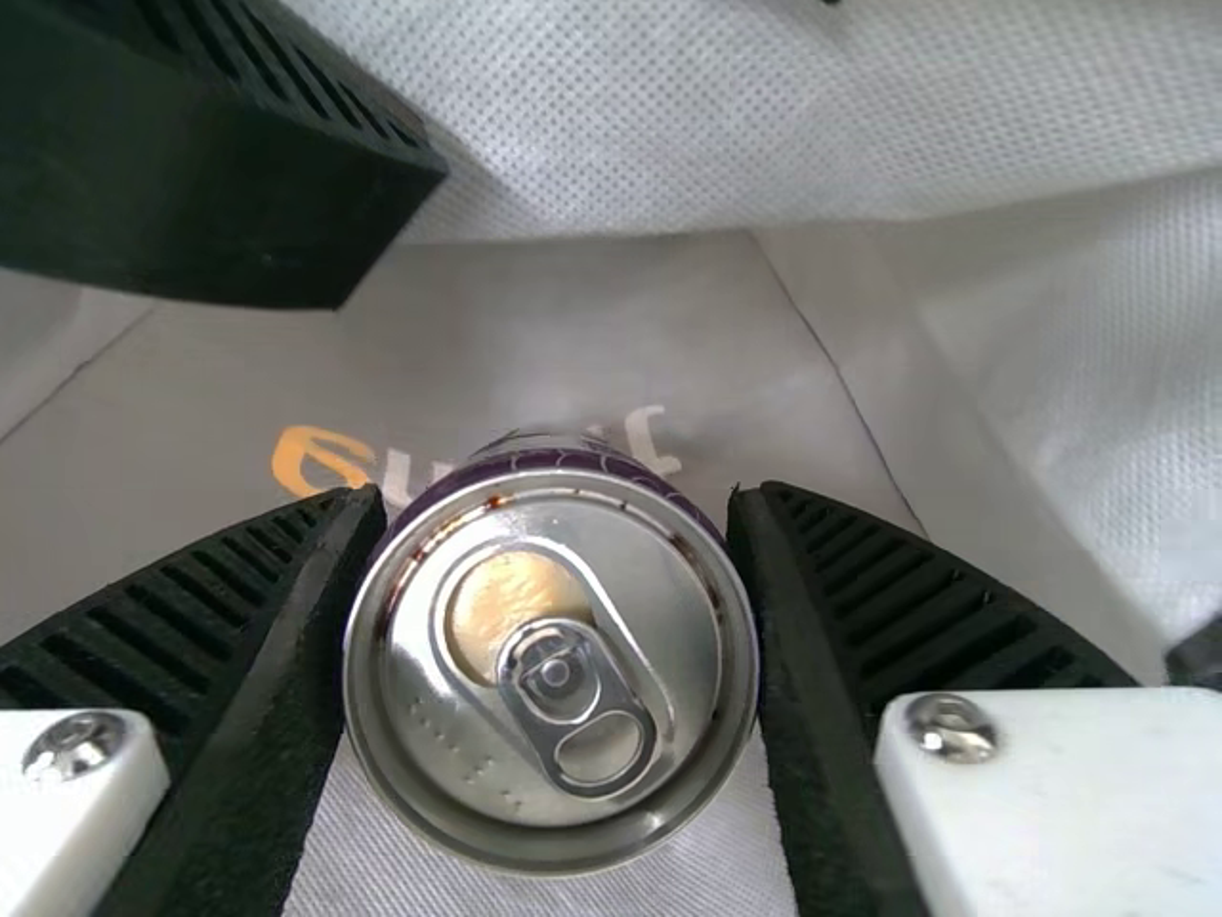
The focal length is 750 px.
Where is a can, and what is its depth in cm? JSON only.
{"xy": [554, 658], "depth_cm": 9.5}
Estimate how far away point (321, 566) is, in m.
0.096
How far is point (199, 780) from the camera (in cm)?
6.6
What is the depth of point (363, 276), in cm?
8.5
